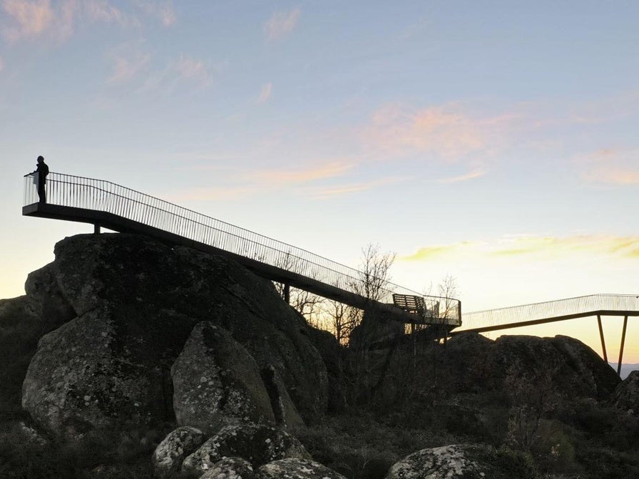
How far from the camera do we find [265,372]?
81.7 ft

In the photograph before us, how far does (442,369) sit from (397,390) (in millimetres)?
6827

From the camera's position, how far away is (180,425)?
2078 cm

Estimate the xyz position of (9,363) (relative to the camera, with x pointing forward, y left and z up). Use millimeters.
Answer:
(26084, 12753, -5131)

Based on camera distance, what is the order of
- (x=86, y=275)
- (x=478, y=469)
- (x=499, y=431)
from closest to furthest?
(x=478, y=469), (x=86, y=275), (x=499, y=431)

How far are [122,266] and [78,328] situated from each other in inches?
149

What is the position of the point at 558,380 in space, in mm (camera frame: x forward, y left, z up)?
(43552, -15614, -9300)

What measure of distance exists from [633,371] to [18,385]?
120 ft

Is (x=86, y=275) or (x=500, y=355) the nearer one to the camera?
(x=86, y=275)

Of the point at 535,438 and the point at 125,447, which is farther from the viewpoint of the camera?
the point at 535,438

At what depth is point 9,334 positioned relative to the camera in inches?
1145

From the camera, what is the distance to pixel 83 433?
20.4 m

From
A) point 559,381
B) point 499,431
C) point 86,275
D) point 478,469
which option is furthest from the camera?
point 559,381

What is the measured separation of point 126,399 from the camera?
21548mm

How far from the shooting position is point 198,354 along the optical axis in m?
22.7

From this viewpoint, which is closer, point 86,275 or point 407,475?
point 407,475

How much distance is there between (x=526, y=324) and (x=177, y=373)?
115ft

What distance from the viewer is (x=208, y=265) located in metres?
29.2

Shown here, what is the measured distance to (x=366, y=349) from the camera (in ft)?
115

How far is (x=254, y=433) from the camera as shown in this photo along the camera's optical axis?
15.8m

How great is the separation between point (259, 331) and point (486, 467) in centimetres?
1457

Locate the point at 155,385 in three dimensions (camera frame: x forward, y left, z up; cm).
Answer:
(2248, 576, -512)

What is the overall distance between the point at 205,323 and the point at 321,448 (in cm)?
805
